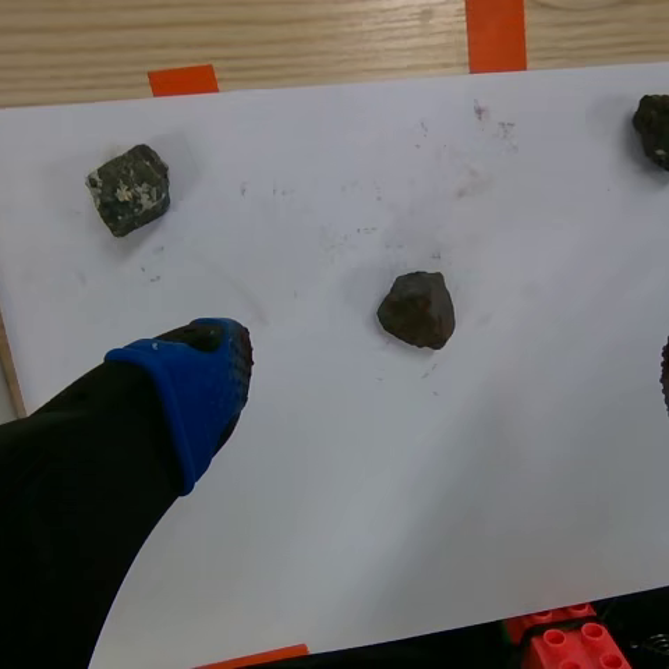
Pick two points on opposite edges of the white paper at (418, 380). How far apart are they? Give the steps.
Real size ≈ 20.9 cm
Endpoints: (396, 82), (438, 628)
Size in the image = √((438 - 396)² + (628 - 82)²) = 548 px
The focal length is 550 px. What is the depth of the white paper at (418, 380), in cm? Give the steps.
Depth = focal length × real size / size in the image = 550 × 20.9 / 548 = 21.0 cm
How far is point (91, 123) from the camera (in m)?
0.169
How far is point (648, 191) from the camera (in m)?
0.200
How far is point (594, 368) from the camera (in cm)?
21.1
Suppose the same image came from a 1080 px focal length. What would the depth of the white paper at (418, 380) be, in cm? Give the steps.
Depth = focal length × real size / size in the image = 1080 × 20.9 / 548 = 41.2 cm
